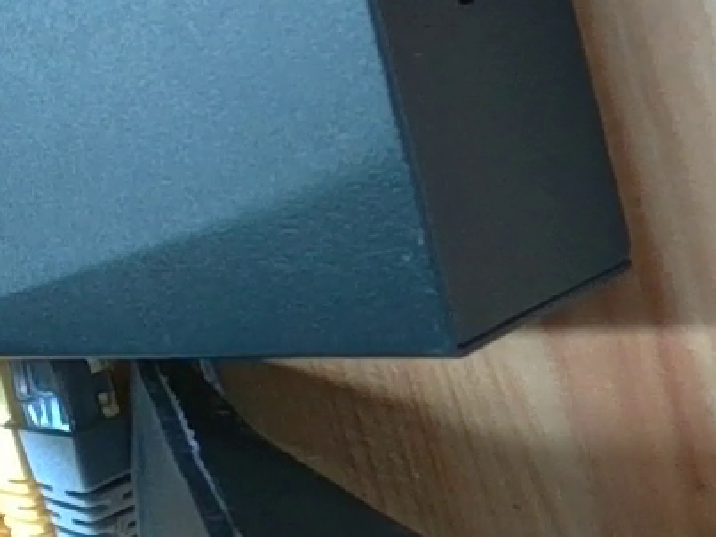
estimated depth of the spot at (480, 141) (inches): 4
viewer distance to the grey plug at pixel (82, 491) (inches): 5
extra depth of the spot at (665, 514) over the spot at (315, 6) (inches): 1
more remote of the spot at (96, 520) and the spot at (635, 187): spot at (96, 520)
